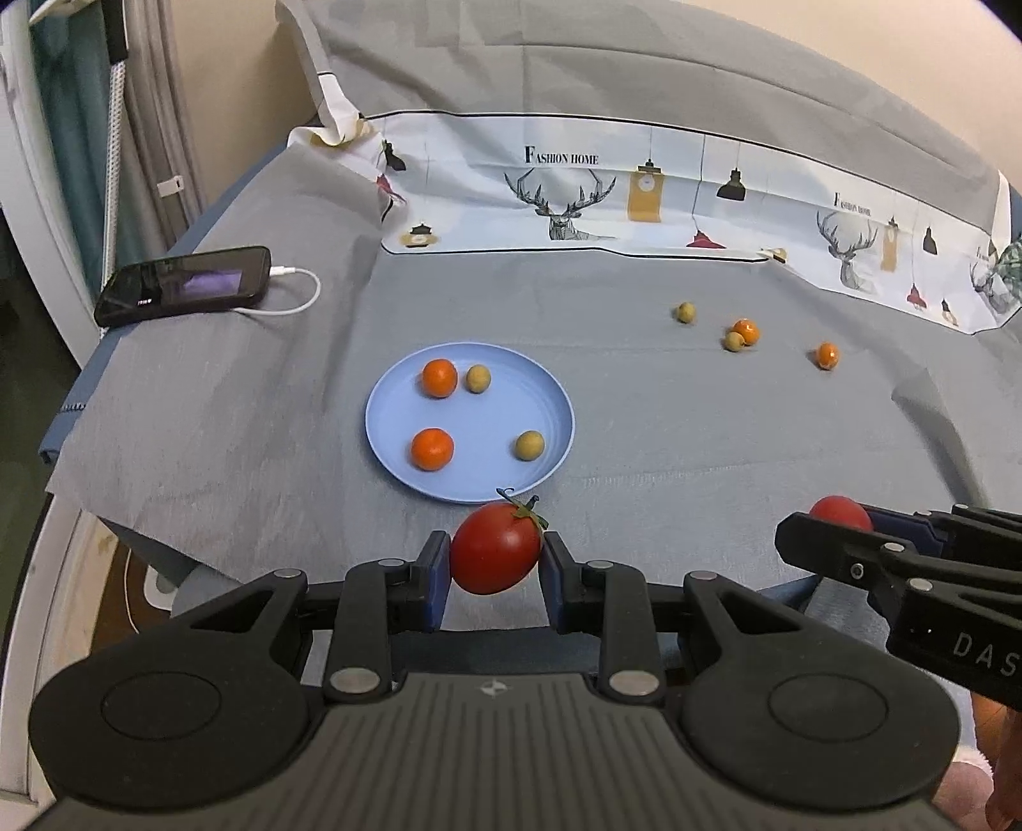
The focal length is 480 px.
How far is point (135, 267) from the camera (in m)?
0.318
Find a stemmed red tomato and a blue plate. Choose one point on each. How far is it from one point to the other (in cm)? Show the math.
Stemmed red tomato: pixel (496, 549), depth ≈ 13.2 cm
Blue plate: pixel (389, 441), depth ≈ 43.0 cm
Offset across the image ≈ 10.3 cm
Depth offset = 43.0 − 13.2 = 29.8 cm
Total distance = √(offset across the image² + depth offset²) = √(10.3² + 29.8²) = 31.5 cm
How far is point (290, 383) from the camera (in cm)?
37.1
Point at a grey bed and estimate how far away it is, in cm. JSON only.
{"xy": [671, 434], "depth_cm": 47.6}
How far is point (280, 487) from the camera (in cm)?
31.7
